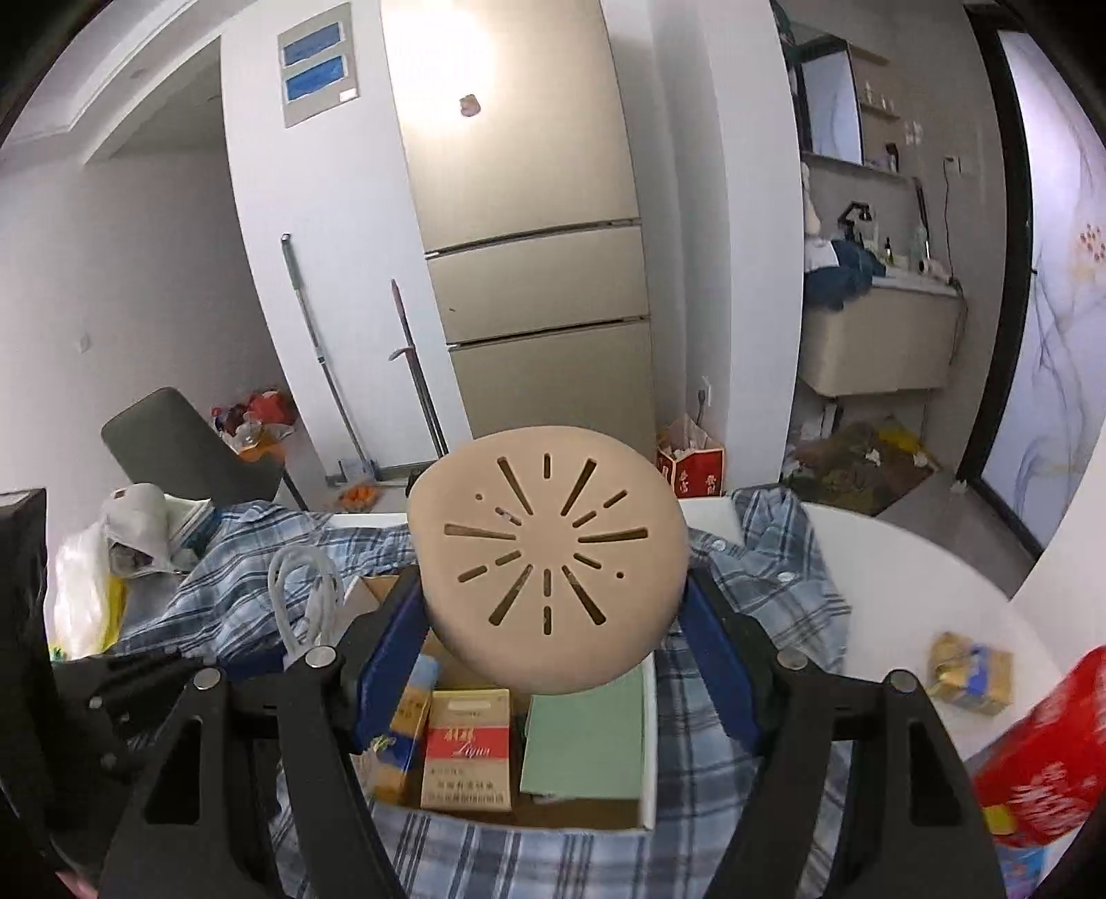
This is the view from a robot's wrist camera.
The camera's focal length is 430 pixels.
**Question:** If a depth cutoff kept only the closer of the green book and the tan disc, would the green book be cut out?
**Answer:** yes

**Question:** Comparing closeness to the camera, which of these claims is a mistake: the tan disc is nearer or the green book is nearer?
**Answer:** the green book is nearer

